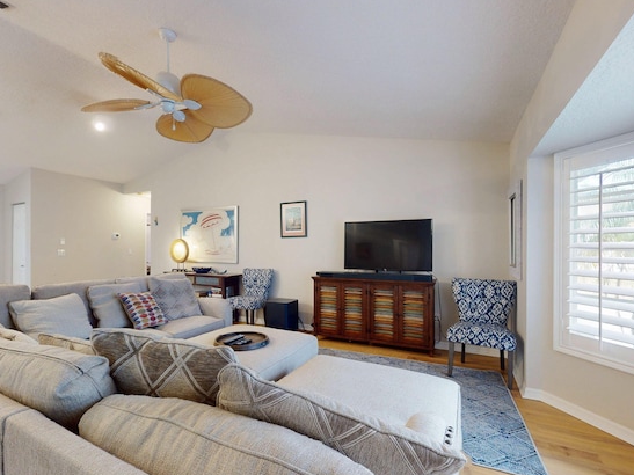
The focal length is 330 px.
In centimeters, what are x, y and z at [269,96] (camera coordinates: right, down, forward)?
(-49, -141, 332)

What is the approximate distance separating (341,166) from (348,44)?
2.30 m

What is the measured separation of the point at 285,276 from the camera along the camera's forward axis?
480cm

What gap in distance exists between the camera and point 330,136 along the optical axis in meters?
4.47

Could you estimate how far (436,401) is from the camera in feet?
5.00

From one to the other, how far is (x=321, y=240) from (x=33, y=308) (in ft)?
10.5

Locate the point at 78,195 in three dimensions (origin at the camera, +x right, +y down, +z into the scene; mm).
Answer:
(-4152, -728, 5456)

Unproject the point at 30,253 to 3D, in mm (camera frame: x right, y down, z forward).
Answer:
(-4403, 244, 4753)

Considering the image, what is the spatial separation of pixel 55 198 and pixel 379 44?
18.3 feet

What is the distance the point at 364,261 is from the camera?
161 inches

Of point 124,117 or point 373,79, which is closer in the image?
point 373,79

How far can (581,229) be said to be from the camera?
2.45 m

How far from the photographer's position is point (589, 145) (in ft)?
7.99

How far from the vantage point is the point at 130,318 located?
9.21 feet

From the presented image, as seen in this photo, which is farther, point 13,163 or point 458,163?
point 13,163

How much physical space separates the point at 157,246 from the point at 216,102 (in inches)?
174

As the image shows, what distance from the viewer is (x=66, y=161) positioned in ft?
16.1

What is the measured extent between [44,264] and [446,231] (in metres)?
5.95

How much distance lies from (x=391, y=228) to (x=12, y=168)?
5.75 meters

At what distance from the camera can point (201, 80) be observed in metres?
2.03

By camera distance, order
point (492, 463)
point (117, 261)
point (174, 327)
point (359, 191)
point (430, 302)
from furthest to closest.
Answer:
point (117, 261)
point (359, 191)
point (430, 302)
point (174, 327)
point (492, 463)

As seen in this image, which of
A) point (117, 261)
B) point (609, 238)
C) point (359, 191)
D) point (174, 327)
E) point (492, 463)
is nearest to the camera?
point (492, 463)
